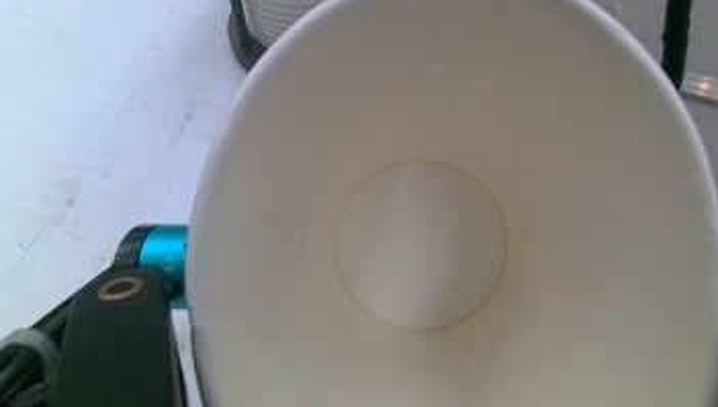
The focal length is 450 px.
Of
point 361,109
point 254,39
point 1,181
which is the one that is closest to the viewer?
point 361,109

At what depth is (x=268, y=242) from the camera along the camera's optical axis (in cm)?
8.3

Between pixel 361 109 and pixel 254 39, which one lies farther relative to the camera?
pixel 254 39

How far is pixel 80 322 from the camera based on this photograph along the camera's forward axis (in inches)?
2.48

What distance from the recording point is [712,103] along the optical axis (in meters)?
1.069

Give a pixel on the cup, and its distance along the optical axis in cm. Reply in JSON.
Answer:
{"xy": [463, 236], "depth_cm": 11.9}

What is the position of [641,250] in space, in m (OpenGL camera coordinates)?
(0.049, -0.008, -0.075)

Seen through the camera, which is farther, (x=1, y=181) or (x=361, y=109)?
(x=1, y=181)

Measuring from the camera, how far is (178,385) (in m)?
0.054

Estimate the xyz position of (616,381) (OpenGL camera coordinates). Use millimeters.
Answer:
(45, -31, -76)

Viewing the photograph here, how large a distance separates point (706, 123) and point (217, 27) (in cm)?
121.0

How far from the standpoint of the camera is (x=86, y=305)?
0.217 ft

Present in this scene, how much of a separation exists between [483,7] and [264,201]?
0.166 ft

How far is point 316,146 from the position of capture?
3.45 inches

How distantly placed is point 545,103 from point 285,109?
48 millimetres

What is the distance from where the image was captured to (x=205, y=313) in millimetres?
71

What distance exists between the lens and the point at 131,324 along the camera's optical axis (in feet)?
0.208

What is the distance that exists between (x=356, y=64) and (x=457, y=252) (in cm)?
6.1
